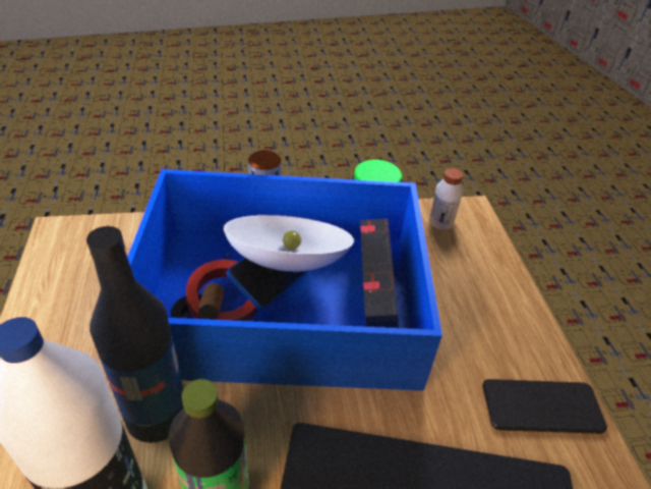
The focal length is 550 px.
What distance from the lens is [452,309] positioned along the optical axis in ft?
2.767

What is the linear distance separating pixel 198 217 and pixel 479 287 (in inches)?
18.62

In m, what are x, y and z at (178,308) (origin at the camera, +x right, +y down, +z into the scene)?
(-0.210, 0.091, 0.786)

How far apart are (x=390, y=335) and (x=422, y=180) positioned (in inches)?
82.74

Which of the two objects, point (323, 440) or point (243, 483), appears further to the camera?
point (323, 440)

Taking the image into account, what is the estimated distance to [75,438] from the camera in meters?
0.433

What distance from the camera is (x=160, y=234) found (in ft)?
2.761

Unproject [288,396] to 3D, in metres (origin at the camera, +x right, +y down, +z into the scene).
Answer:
(-0.048, 0.198, 0.717)

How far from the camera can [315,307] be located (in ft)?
2.712

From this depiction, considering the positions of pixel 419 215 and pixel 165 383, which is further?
pixel 419 215

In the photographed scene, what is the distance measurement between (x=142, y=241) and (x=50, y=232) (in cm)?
26.1

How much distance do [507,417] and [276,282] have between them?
14.17 inches

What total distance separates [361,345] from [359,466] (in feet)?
0.453

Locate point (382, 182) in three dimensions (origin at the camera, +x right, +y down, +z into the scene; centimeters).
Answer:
(9.1, -9.7, 86.8)

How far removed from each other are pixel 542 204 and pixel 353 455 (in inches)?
87.61

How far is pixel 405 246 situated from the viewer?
88.8 cm

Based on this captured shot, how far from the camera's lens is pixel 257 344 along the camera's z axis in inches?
26.38

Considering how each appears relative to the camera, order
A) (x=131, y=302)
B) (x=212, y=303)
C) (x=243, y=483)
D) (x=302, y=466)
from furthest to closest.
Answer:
(x=212, y=303) → (x=302, y=466) → (x=243, y=483) → (x=131, y=302)

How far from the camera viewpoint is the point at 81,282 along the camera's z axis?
33.05 inches

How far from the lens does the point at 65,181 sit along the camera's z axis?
251.2 cm

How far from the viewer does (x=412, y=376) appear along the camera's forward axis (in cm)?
71.2

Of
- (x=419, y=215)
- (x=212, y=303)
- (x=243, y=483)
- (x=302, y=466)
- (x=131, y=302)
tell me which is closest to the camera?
(x=131, y=302)
